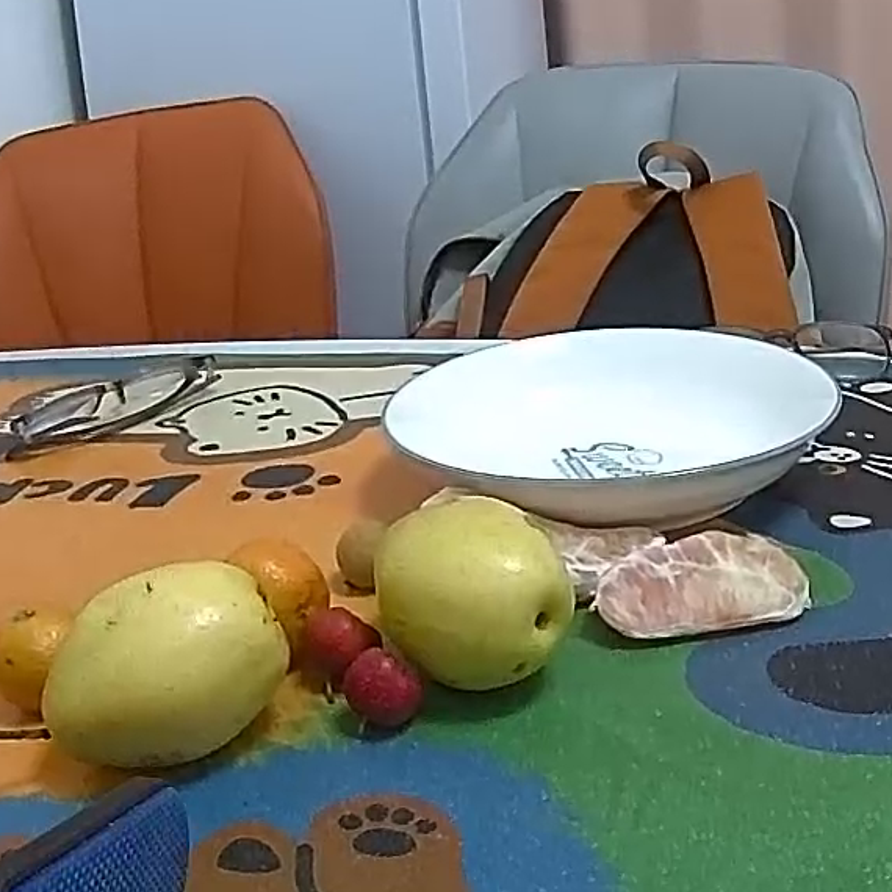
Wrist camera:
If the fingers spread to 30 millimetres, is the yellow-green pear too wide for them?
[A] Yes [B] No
A

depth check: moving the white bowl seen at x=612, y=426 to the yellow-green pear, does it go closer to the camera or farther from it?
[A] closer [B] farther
A

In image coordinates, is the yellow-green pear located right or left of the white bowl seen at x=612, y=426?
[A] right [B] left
B

